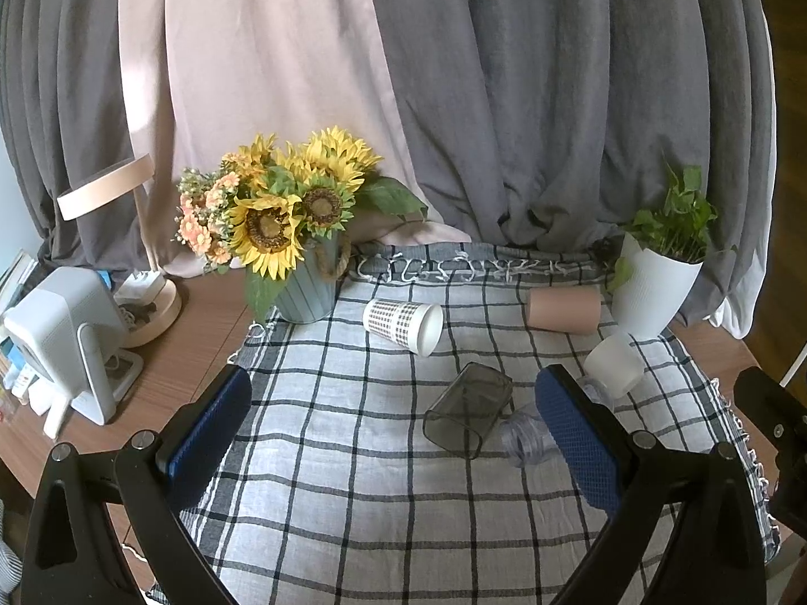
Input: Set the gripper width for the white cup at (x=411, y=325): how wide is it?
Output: 0.06 meters
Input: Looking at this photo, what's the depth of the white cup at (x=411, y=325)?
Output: 0.42 meters
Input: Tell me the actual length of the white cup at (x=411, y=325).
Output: 0.11 meters
